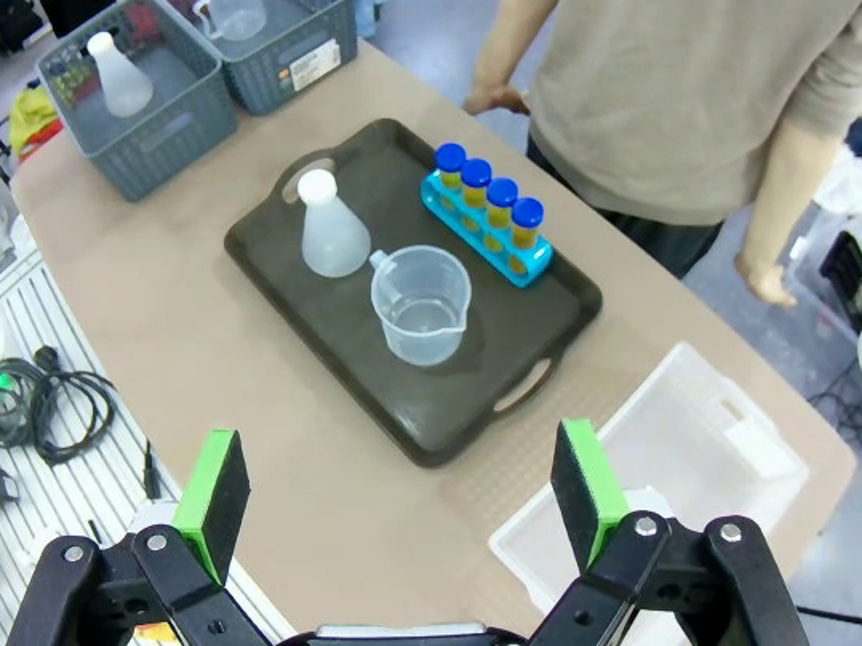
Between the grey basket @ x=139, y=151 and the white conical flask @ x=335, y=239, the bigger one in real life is the grey basket.
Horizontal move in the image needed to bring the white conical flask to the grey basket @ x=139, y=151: left.
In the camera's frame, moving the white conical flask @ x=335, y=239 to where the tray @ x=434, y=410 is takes 4.3 in right, 7.3 in down and 1.1 in back.
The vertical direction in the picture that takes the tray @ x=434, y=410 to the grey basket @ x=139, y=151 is up.
